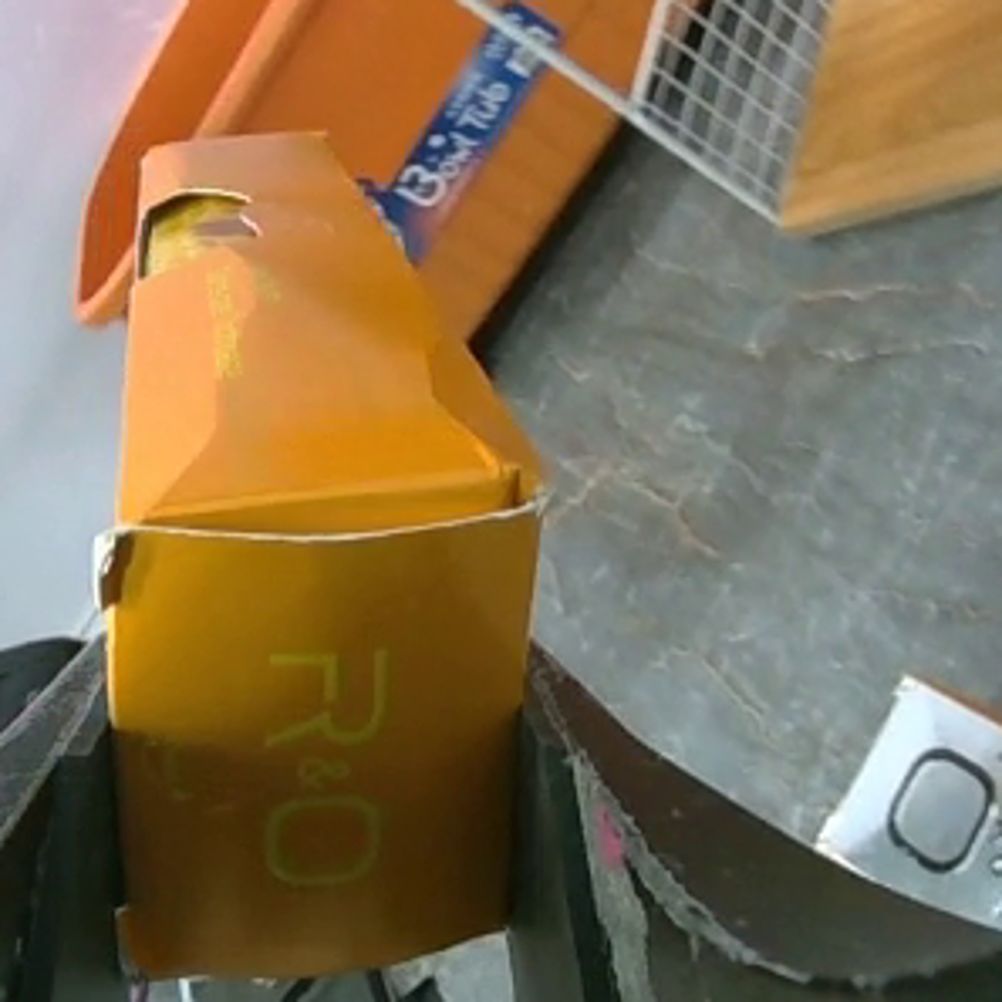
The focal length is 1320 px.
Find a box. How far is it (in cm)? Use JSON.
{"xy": [318, 565], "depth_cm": 11.2}
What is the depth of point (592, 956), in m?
0.09
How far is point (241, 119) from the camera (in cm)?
49.7
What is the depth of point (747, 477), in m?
0.44
